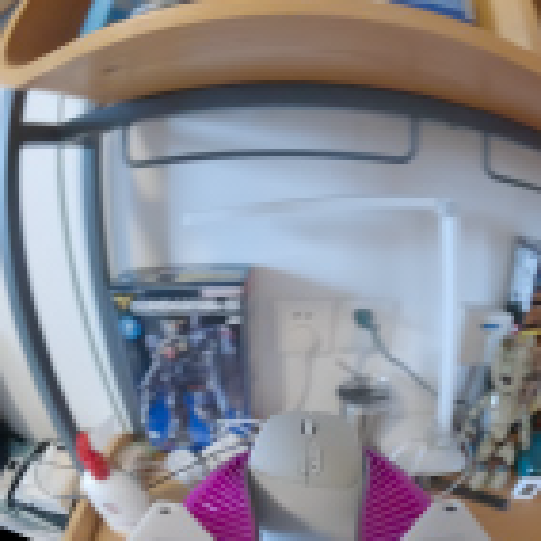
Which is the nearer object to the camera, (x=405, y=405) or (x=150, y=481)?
(x=150, y=481)

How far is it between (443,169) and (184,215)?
0.461 metres

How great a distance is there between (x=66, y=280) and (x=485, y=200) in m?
0.860

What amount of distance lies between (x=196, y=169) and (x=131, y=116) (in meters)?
0.193

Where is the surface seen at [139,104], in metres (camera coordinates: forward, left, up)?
(0.357, 0.167, 0.214)

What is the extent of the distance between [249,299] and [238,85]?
0.369 metres

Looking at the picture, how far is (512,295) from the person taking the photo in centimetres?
53.7

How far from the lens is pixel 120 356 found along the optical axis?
584 millimetres

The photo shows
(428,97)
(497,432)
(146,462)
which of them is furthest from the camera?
(146,462)

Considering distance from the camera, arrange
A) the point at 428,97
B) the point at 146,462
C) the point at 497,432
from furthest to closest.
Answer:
the point at 146,462 → the point at 497,432 → the point at 428,97

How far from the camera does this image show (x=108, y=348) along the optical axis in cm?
58.1

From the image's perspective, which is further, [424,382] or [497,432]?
[424,382]

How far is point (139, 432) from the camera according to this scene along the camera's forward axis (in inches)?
24.98

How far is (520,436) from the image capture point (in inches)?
18.38

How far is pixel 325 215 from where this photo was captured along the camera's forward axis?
1.830 ft

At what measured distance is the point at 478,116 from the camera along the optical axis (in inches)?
12.86

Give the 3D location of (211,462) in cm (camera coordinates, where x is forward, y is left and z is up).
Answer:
(52.6, 11.5, -34.2)

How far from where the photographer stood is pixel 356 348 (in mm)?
611

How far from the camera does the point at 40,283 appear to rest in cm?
63.4

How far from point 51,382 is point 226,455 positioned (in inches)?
13.22

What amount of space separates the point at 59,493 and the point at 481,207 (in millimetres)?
1070

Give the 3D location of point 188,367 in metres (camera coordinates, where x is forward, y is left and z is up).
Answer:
(0.537, 0.141, -0.160)

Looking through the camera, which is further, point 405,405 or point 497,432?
point 405,405
